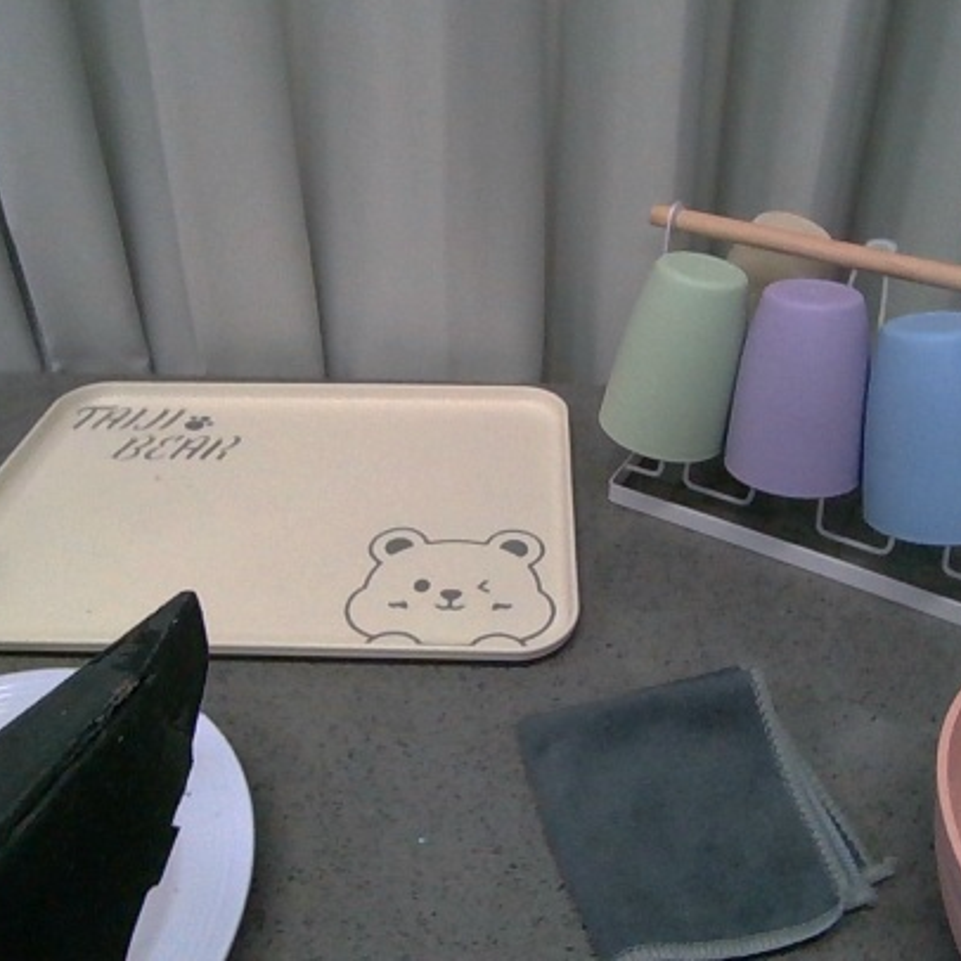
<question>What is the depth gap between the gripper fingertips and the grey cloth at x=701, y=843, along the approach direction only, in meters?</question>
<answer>Approx. 0.171 m</answer>
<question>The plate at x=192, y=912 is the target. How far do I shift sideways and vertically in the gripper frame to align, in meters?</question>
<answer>0.123 m to the left, 0.269 m down</answer>
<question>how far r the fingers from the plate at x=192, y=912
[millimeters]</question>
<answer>Approx. 323 mm</answer>
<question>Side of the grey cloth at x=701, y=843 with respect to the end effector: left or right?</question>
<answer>Right</answer>
